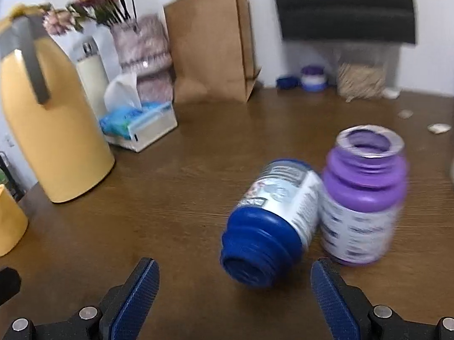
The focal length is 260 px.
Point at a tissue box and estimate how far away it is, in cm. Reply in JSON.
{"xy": [149, 125], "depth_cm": 42.4}
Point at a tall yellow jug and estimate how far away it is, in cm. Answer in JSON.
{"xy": [49, 116], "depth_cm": 27.3}
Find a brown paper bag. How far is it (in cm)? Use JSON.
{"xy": [210, 31], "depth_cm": 46.7}
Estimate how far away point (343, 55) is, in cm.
42.4
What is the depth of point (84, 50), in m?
0.444
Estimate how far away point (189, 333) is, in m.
0.171
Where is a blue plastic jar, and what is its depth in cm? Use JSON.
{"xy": [273, 224], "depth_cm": 16.6}
